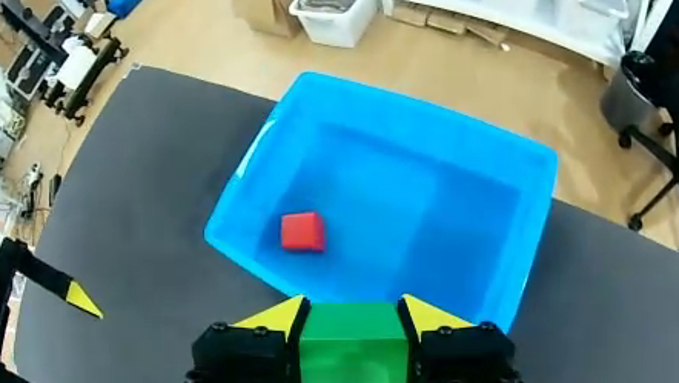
the small red cube at (x=301, y=229) est. width: 3.4 cm
larger camera distance the green cube at (x=352, y=382) or the small red cube at (x=301, y=229): The small red cube
spatial distance the small red cube at (x=301, y=229) to the green cube at (x=352, y=382): 17.7 cm
